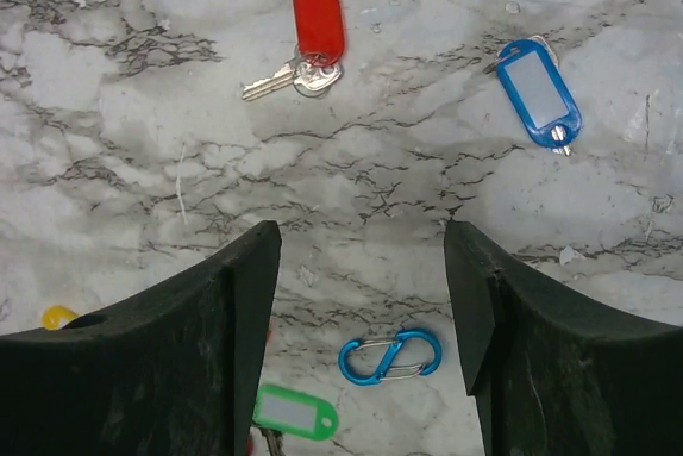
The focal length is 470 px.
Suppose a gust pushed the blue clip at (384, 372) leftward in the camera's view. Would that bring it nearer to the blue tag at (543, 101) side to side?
No
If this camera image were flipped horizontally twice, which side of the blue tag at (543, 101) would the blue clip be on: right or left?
Left
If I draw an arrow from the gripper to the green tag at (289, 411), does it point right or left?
Left
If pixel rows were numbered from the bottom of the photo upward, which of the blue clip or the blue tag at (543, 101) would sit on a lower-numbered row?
The blue clip
